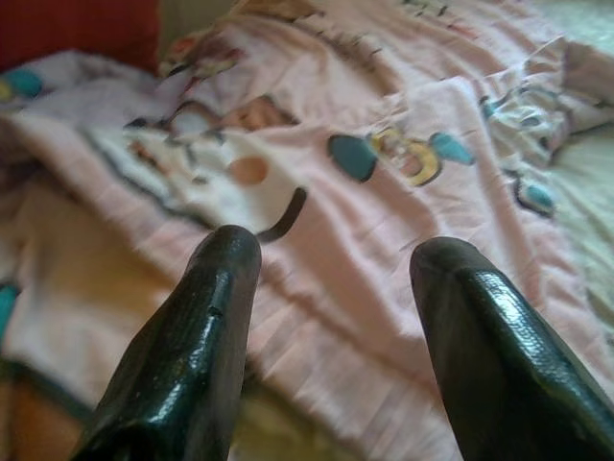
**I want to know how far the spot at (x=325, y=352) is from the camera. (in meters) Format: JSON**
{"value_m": 0.238}

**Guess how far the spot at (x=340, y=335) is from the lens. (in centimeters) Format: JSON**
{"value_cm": 24.6}

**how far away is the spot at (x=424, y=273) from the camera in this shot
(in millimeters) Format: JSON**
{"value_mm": 97}

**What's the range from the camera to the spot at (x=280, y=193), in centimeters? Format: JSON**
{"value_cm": 28.6}

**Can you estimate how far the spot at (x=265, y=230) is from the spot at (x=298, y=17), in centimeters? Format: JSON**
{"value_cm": 55.9}

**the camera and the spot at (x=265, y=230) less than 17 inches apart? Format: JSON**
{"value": true}

